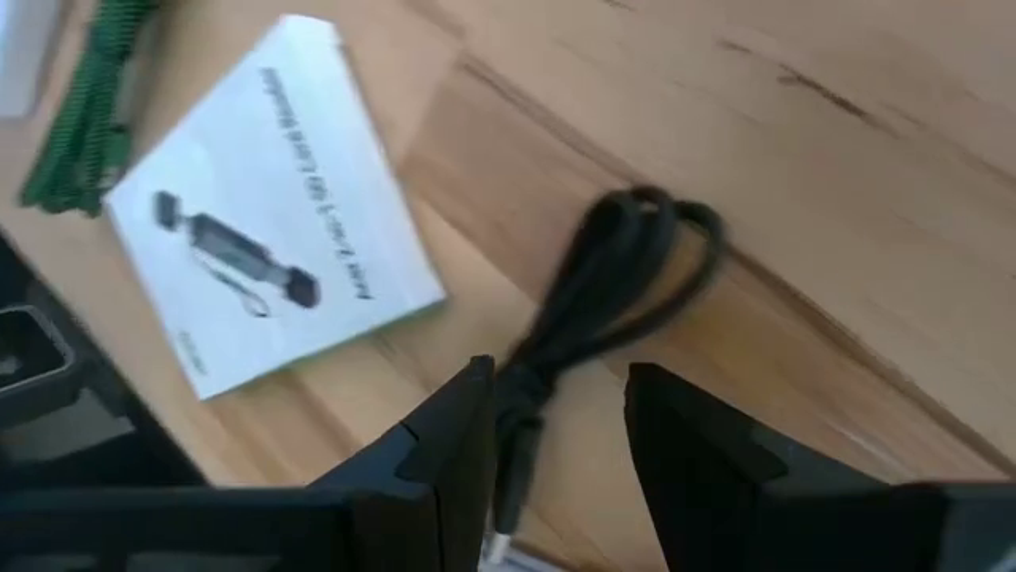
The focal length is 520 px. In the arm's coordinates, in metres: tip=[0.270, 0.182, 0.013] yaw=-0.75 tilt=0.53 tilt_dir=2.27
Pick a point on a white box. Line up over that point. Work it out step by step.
White box: at (262, 221)
Where the gripper would land: (596, 348)
Error right in the picture ≈ -0.102 m
Error up in the picture ≈ 0.023 m
Picture right, in the arm's axes = (cos(yaw), sin(yaw)) = (cos(-0.75), sin(-0.75)) = (0.732, -0.682)
Picture up, in the arm's axes = (-sin(yaw), cos(yaw)) = (0.682, 0.732)
Move = error right * picture right + error up * picture up = -0.102 * (0.732, -0.682) + 0.023 * (0.682, 0.732) = (-0.059, 0.086) m
Target = tip + move = (0.270, 0.182) + (-0.059, 0.086) = (0.211, 0.268) m
Distance to move = sqrt((-0.059)^2 + 0.086^2) = 0.104 m
Lined up before moving (within 0.02 m)? 0.104 >= 0.02, so no
